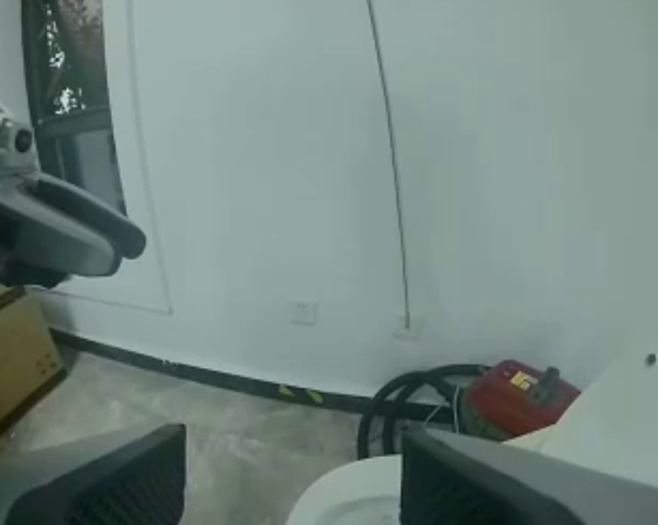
Input: Does the camera see point [384, 22] at a greater distance than point [148, 260]?
Output: No.
Input: What's the range from the camera to point [271, 166]? Round it.
Output: Roughly 87 centimetres.
Input: Which is the far one, point [324, 56] or point [292, 309]?
Output: Point [292, 309].
Input: 8 centimetres — is point [73, 258] closer than that to the camera?
Output: No.
Input: How long would a straight line from point [324, 56] to point [260, 326] be? Round it.
Output: Roughly 84 centimetres.
Input: depth of point [260, 326]
Round it.
Output: Roughly 108 centimetres.
